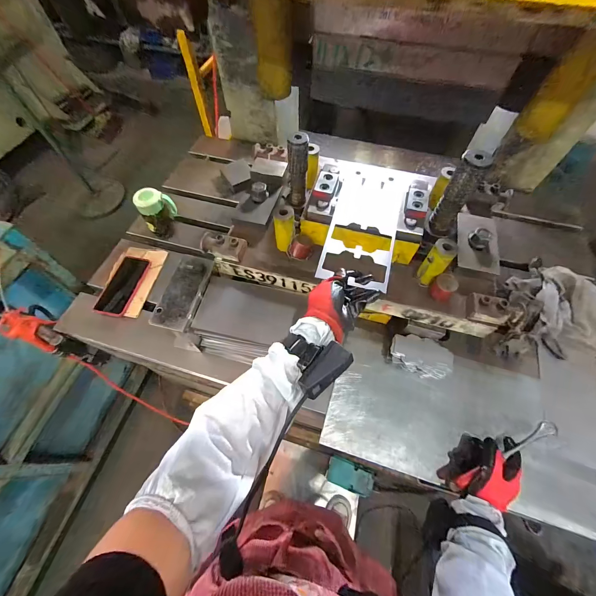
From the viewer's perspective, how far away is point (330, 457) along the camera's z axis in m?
1.195

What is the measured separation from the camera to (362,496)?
116.6cm

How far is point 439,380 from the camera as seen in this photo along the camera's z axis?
0.600m

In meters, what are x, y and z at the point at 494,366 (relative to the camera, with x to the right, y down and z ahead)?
(0.437, 0.153, 0.627)

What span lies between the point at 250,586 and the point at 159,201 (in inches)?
29.72

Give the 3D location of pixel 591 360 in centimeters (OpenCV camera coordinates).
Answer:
(63.9, 13.6, 61.4)

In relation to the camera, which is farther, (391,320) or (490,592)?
(391,320)

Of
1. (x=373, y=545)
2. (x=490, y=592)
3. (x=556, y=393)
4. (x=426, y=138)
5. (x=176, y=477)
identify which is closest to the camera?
(x=176, y=477)

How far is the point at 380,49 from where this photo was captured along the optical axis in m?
0.317

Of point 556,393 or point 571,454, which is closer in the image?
point 571,454

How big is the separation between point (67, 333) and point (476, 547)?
87.7cm

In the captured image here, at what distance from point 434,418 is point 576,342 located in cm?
36.4

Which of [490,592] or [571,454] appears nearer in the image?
[490,592]

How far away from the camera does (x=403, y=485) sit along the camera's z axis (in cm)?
121.9

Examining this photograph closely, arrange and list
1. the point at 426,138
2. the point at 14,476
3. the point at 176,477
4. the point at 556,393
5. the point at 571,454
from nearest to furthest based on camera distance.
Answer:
the point at 176,477 < the point at 571,454 < the point at 556,393 < the point at 14,476 < the point at 426,138

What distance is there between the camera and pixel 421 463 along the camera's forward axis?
534 millimetres

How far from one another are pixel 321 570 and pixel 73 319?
72.5cm

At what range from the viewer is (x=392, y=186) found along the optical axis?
1.913 feet

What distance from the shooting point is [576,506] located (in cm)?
50.3

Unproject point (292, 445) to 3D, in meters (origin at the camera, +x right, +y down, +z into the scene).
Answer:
(-0.023, 0.656, 1.253)

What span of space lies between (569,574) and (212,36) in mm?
2436

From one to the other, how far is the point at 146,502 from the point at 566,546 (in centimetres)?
194.8

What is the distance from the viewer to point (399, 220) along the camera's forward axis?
0.536 m
